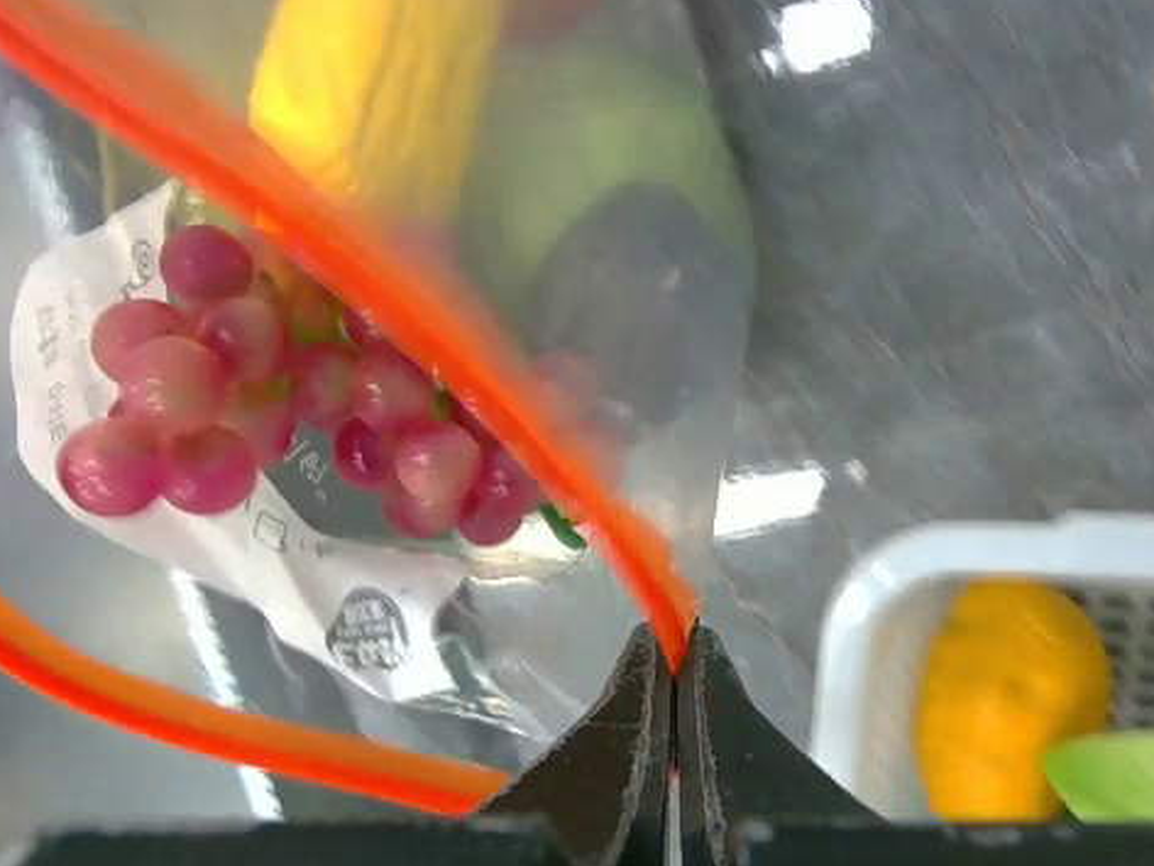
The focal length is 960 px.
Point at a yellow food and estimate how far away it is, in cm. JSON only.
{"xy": [1018, 678], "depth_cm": 30.3}
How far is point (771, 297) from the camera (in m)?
0.355
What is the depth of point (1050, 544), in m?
0.254
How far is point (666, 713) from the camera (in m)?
0.110
